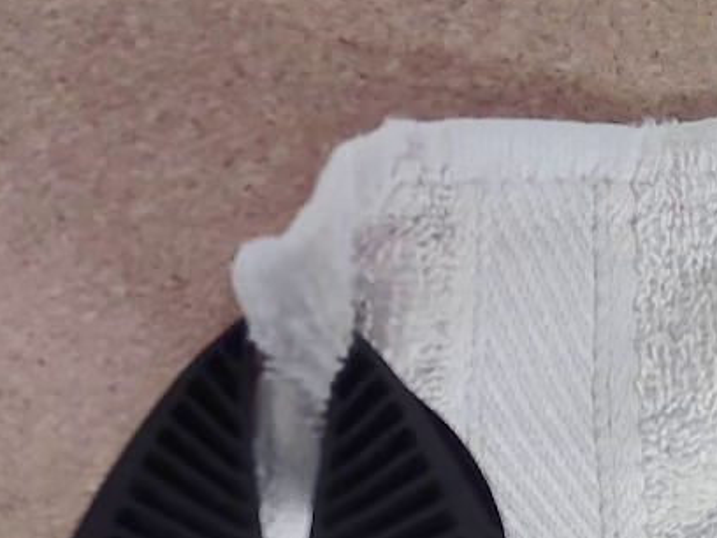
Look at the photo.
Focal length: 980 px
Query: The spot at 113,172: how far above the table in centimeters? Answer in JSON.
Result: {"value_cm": 0.0}
